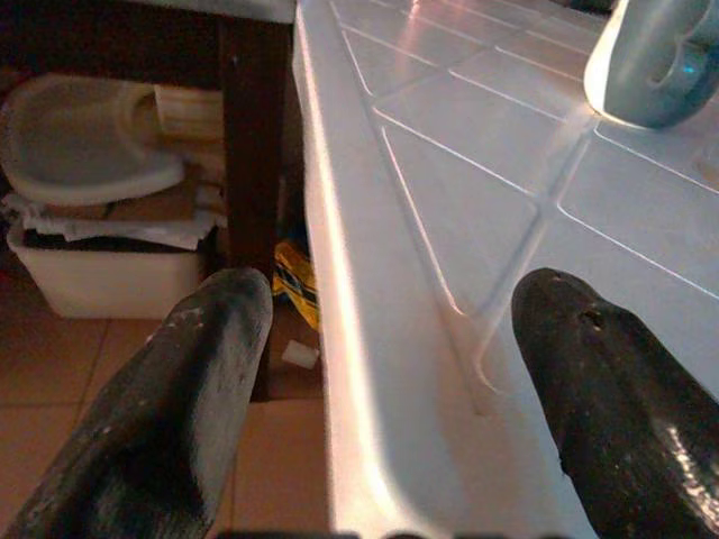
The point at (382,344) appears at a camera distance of twelve centimetres.
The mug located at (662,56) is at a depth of twenty-five centimetres.
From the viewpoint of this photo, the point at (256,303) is nine centimetres away.
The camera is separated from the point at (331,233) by sixteen centimetres.
